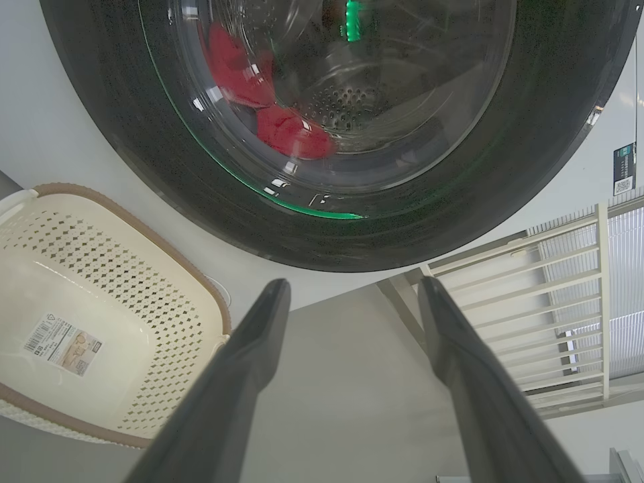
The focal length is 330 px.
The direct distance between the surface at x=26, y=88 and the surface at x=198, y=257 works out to 26.4 cm.
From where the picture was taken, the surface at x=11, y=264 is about 40.8 cm away.
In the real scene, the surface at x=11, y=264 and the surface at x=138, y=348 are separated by 19.4 cm, point to point.
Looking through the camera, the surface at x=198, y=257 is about 47.9 cm away.
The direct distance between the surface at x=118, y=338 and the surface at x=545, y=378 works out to 256.5 cm.
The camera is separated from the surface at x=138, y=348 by 51.2 cm.
